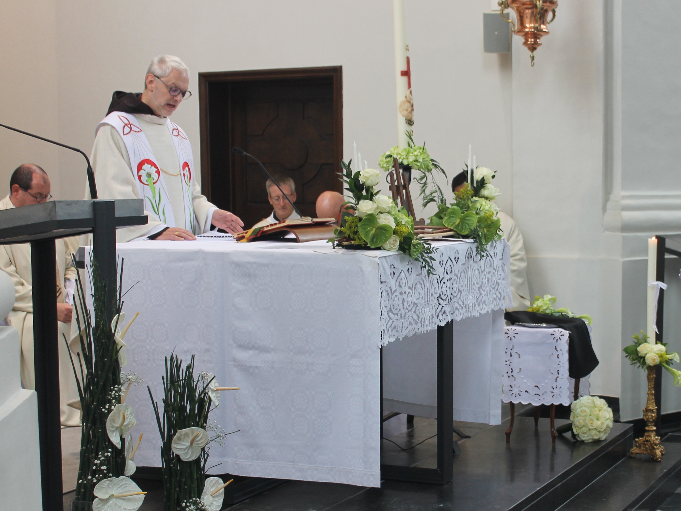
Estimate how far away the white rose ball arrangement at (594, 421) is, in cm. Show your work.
Opposite edges: (589, 395), (589, 441)
Actual size ≈ 25.7 cm
Size in the image = 441 - 395 = 46 px
Focal length ≈ 960 px
Distance = focal length · actual size / size in the image = 960 · 25.7 / 46 = 536.3 cm
